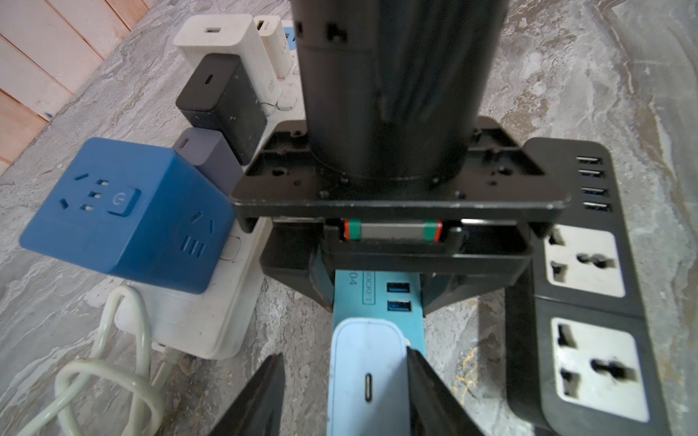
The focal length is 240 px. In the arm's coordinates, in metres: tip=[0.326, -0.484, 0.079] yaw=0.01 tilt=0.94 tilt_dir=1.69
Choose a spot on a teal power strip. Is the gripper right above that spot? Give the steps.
Teal power strip: at (372, 294)
Where the gripper would land: (343, 361)
Gap right in the picture ≈ 0.011 m
Gap up in the picture ≈ 0.028 m
Picture right, in the arm's axes = (cos(yaw), sin(yaw)) = (cos(0.01), sin(0.01)) = (1.000, 0.010)
Picture up, in the arm's axes = (-sin(yaw), cos(yaw)) = (-0.010, 1.000)
Move = gap right · picture right + gap up · picture up = 0.011 · (1.000, 0.010) + 0.028 · (-0.010, 1.000) = (0.011, 0.028) m
Target = tip + move = (0.326, -0.484) + (0.011, 0.028) = (0.337, -0.456) m
Length of the move = √(0.011² + 0.028²) = 0.030 m
Lined up (within 0.02 m)? 0.030 ≥ 0.02, so no
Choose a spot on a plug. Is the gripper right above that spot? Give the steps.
Plug: at (134, 218)
Where the gripper would land: (343, 361)
Gap right in the picture ≈ -0.086 m
Gap up in the picture ≈ 0.051 m
Picture right, in the arm's axes = (cos(yaw), sin(yaw)) = (cos(0.01), sin(0.01)) = (1.000, 0.010)
Picture up, in the arm's axes = (-sin(yaw), cos(yaw)) = (-0.010, 1.000)
Move = gap right · picture right + gap up · picture up = -0.086 · (1.000, 0.010) + 0.051 · (-0.010, 1.000) = (-0.087, 0.050) m
Target = tip + move = (0.326, -0.484) + (-0.087, 0.050) = (0.239, -0.434) m
Length of the move = √((-0.087)² + 0.050²) = 0.100 m
Lined up (within 0.02 m)? 0.100 ≥ 0.02, so no
